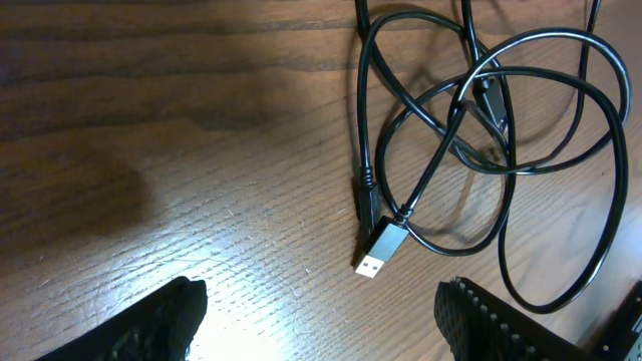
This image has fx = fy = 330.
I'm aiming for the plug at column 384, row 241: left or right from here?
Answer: right
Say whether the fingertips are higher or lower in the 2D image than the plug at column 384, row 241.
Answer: lower
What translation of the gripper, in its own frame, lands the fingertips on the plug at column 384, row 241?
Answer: right by 32 mm / down by 28 mm / forward by 65 mm
